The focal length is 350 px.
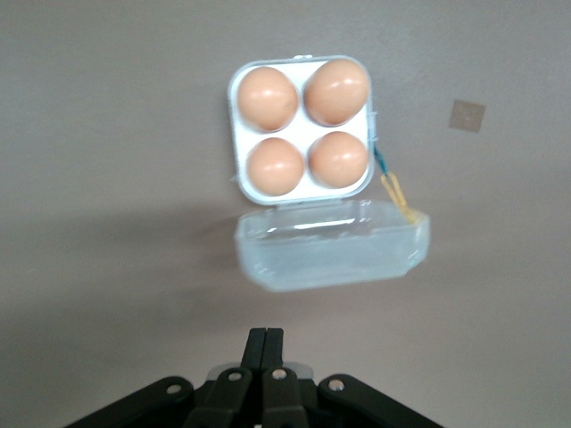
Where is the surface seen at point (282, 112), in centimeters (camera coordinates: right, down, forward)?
(-0.4, -6.9, 22.6)

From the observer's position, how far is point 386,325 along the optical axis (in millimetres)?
326

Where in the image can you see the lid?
(332, 246)

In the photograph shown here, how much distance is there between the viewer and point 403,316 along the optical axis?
32.6cm

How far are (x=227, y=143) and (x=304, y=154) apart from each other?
2.69 inches

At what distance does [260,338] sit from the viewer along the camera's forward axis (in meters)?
0.150

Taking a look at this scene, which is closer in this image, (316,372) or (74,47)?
(74,47)

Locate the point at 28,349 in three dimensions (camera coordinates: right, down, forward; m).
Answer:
(-0.224, 0.114, 0.296)

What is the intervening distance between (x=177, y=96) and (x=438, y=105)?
21.2cm

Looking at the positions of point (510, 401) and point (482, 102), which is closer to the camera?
point (482, 102)

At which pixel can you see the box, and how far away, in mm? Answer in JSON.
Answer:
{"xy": [236, 134], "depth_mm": 249}

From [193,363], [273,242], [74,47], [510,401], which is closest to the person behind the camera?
[273,242]

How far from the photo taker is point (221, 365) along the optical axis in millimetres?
313

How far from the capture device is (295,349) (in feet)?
1.054

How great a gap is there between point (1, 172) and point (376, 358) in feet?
1.176

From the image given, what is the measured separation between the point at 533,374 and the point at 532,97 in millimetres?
274

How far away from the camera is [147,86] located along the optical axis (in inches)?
10.33

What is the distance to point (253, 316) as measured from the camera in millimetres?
310

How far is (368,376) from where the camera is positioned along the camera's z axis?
0.335m
